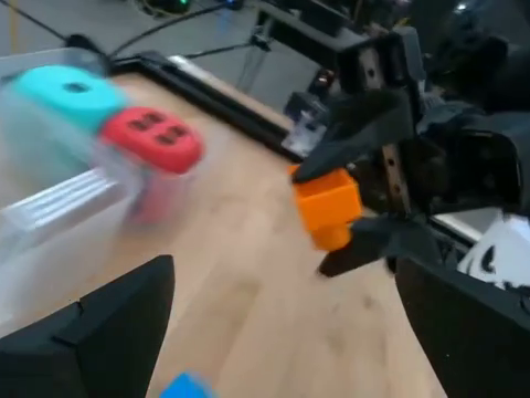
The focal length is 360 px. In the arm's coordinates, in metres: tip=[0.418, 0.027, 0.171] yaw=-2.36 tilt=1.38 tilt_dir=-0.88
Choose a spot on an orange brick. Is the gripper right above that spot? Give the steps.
Orange brick: at (328, 207)
Going straight down, the gripper lands: below the picture
Offset right in the picture ≈ 0.044 m
Offset up in the picture ≈ 0.084 m
Picture right, in the arm's axes = (cos(yaw), sin(yaw)) = (cos(-2.36), sin(-2.36)) = (-0.710, -0.704)
Picture up, in the arm's axes = (-sin(yaw), cos(yaw)) = (0.704, -0.710)
Move = offset right * picture right + offset up * picture up = 0.044 * (-0.710, -0.704) + 0.084 * (0.704, -0.710) = (0.028, -0.091) m
New position = tip + move = (0.418, 0.027) + (0.028, -0.091) = (0.446, -0.064) m
Distance to move = sqrt(0.028^2 + (-0.091)^2) = 0.095 m
Lined up (within 0.02 m)? 0.095 >= 0.02, so no
